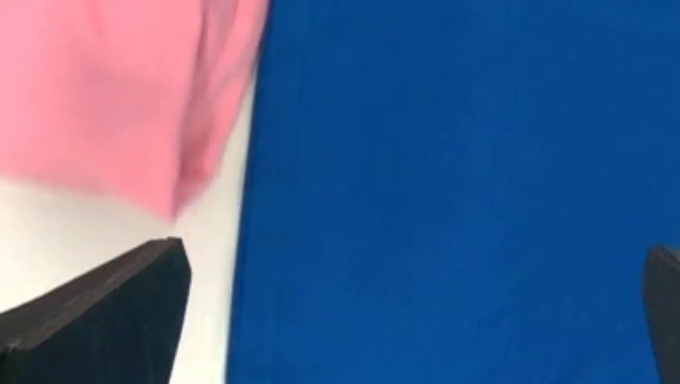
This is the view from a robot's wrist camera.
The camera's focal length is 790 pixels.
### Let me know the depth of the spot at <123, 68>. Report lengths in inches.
13.6 inches

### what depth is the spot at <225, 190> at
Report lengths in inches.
14.9 inches

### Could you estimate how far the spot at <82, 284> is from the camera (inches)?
4.9 inches

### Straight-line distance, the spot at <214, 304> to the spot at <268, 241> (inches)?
1.5 inches

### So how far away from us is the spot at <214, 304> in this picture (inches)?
14.8 inches

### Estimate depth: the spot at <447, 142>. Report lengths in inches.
15.1 inches

